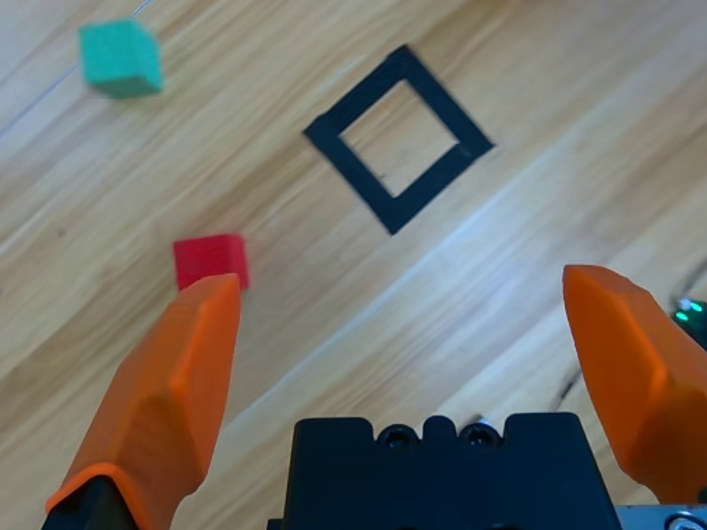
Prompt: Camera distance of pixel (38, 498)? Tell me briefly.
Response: About 42.4cm from the camera.

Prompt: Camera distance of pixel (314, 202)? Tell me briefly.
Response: About 40.5cm from the camera.

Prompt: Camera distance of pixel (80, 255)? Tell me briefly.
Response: About 41.7cm from the camera.

